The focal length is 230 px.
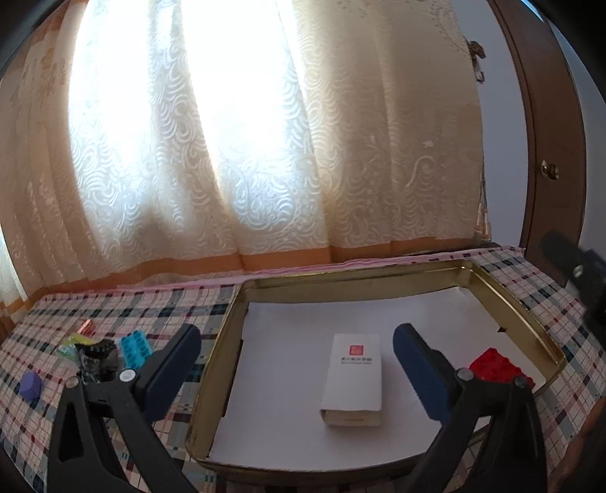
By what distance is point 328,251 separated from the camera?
1.221 ft

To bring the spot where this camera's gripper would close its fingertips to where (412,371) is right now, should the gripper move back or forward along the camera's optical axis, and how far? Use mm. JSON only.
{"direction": "back", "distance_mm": 49}

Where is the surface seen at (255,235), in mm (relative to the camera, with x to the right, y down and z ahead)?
(-62, -36, 349)

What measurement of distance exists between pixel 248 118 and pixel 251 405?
12.72 inches

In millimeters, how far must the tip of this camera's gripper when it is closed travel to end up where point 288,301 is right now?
137

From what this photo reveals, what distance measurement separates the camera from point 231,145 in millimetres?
282

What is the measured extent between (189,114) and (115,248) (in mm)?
270

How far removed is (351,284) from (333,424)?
160mm

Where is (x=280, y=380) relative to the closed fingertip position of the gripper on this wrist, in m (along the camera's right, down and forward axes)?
(-0.014, 0.070, 0.050)

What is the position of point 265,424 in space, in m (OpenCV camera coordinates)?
(-0.023, 0.125, 0.143)

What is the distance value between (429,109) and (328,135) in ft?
0.562

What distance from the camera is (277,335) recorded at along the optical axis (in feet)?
0.757

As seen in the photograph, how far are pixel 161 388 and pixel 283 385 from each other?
0.438 ft

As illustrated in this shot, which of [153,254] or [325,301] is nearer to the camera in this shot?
[325,301]

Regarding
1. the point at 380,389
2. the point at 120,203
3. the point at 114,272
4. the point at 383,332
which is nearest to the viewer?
the point at 380,389

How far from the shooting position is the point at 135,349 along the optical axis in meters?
0.173

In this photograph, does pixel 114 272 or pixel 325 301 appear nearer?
pixel 325 301

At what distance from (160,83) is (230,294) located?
0.332 meters

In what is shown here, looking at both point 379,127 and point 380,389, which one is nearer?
point 380,389

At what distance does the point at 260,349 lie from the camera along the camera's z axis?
216mm

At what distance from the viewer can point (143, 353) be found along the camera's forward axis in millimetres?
169

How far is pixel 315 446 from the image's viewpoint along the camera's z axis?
0.405 feet

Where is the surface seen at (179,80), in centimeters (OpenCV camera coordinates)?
(-15.9, -24.4, 21.6)

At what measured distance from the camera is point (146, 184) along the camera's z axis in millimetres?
320

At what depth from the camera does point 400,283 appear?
257 millimetres

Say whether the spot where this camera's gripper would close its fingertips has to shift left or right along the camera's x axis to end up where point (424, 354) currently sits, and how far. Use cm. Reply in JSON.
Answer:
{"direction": "right", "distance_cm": 5.1}

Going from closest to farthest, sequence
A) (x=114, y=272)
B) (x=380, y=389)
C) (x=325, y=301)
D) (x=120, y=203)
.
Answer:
(x=380, y=389) → (x=325, y=301) → (x=120, y=203) → (x=114, y=272)
